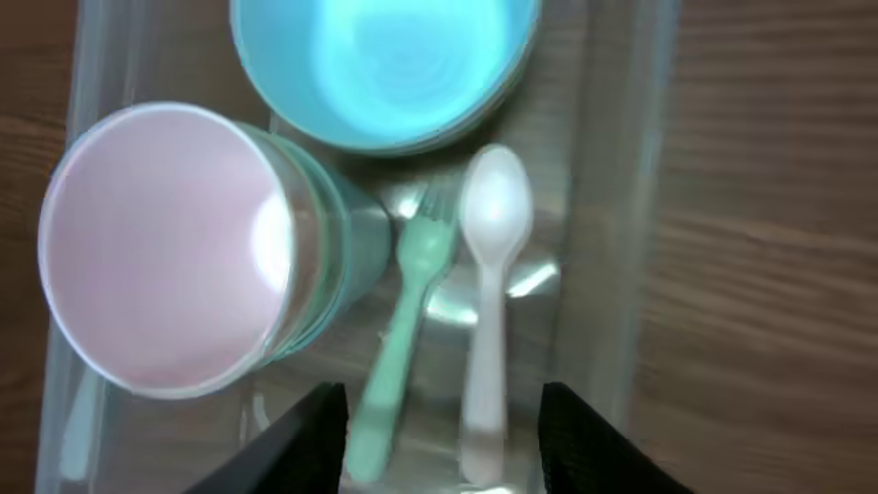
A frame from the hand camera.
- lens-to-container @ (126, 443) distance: 10.5 inches
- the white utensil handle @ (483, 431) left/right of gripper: right
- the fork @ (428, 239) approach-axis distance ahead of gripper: 5.2 inches
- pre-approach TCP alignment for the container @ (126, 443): 7.3 inches left and 5.8 inches down
